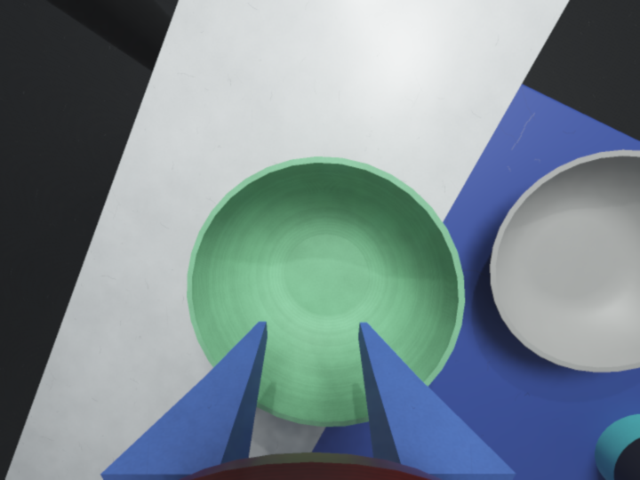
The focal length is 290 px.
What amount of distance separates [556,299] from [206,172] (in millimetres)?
253

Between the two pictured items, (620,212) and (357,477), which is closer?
(357,477)

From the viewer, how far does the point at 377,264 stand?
197 mm

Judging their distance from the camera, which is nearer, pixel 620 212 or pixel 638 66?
pixel 620 212

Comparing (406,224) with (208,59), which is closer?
(406,224)

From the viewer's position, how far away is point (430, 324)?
0.17 m

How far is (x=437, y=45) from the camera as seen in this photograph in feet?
0.60

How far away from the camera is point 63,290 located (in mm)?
1105

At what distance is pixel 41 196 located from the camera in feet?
3.49

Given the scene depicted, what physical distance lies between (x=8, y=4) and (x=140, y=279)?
1.46 m

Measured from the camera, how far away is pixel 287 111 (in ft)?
0.64

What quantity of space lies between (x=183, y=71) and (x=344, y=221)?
0.15 metres

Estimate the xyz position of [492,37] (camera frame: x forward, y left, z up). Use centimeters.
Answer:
(17.8, -10.6, 12.5)

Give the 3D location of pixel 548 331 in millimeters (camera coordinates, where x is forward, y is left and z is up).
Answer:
(183, -145, -58)

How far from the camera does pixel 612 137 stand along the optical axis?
0.587ft

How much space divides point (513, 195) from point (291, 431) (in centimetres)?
23.6

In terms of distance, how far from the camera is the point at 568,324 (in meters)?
0.19
